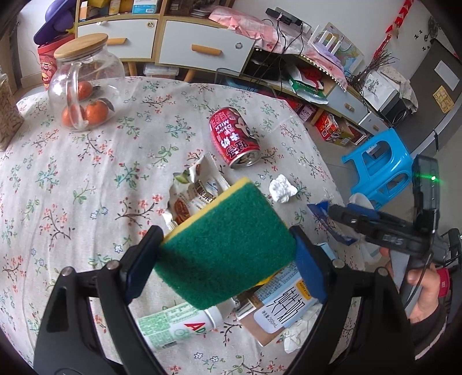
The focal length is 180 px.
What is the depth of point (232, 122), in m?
0.235
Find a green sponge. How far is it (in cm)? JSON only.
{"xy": [236, 242], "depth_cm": 9.3}
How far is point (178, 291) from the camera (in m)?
0.093
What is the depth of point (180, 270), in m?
0.092
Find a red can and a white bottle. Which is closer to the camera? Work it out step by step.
Red can: pixel (234, 141), depth ≈ 22.4 cm
White bottle: pixel (182, 322), depth ≈ 10.7 cm
Compare the depths: 10.7 < 22.4
Closer: white bottle
